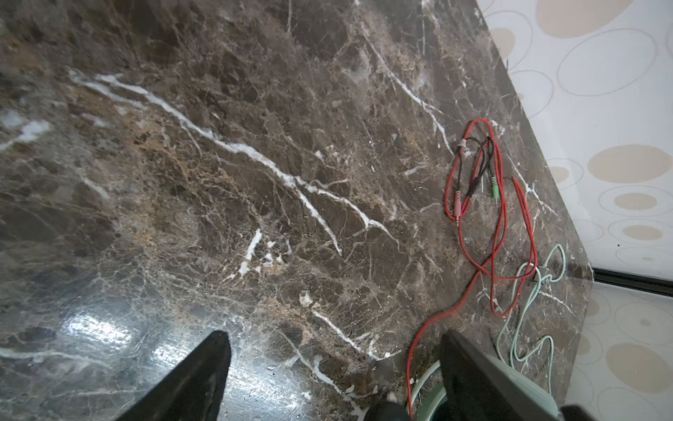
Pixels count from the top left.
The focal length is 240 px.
Query: How much further away from here is point <474, 152> than point <236, 316>?
A) 0.037 m
B) 0.167 m
C) 0.061 m
D) 0.101 m
Result: B)
Query: Camera-to-point <529, 230> range?
A) 0.465 m
B) 0.239 m
Result: A)
Query: What's the depth of point <108, 348> in this frame?
A) 0.041 m
B) 0.162 m
C) 0.021 m
D) 0.082 m
Result: B)
Query: please estimate depth for point <174, 69>
A) 1.149 m
B) 0.175 m
C) 0.327 m
D) 0.613 m
Result: B)
Query: depth from camera for point <595, 39>
A) 0.763 m
B) 0.355 m
Result: B)
